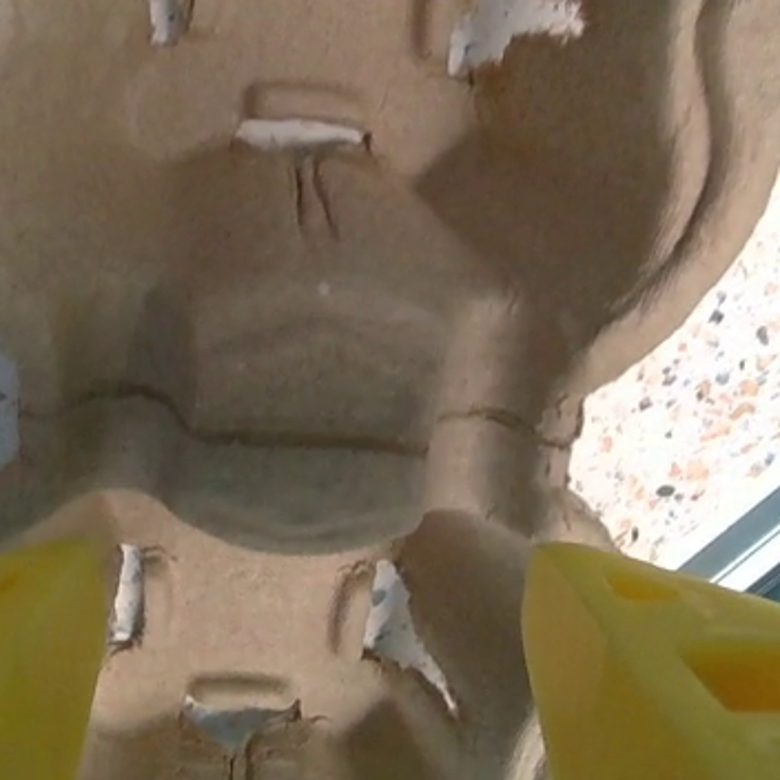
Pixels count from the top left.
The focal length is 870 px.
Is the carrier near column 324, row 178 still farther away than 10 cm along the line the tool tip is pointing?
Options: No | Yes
No
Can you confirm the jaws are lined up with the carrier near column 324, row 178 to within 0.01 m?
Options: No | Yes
No
